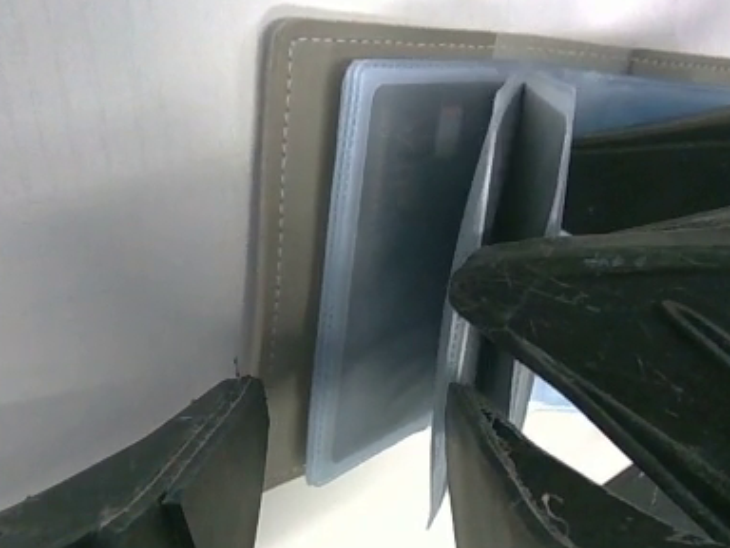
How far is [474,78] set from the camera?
163 mm

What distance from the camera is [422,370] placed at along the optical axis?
192 millimetres

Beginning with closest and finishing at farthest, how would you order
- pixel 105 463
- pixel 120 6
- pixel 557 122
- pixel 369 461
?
pixel 105 463 < pixel 120 6 < pixel 557 122 < pixel 369 461

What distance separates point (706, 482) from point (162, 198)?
0.347ft

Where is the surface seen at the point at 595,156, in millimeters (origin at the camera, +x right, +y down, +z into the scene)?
(54, -27, 174)

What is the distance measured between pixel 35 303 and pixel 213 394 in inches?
1.34

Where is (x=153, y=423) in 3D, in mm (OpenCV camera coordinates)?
(-43, 30, 150)

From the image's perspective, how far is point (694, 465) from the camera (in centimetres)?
12.3

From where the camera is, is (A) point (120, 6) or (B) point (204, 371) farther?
(B) point (204, 371)

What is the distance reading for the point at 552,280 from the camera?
0.123 m

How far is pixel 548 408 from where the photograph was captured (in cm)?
24.4

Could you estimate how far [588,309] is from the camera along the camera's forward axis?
122 mm

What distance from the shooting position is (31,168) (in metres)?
0.119

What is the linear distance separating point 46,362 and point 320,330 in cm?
5.9

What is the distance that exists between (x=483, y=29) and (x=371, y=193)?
0.045 meters

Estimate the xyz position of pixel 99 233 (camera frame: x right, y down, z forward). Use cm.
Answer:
(-4.6, -0.7, 12.9)

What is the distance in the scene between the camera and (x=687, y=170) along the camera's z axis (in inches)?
6.64

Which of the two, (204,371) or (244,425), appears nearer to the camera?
(244,425)

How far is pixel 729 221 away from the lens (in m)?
0.116

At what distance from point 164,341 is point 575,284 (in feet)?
0.256

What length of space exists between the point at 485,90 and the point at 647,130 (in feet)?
0.126

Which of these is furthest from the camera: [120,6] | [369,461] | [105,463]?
[369,461]

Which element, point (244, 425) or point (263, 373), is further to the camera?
point (263, 373)
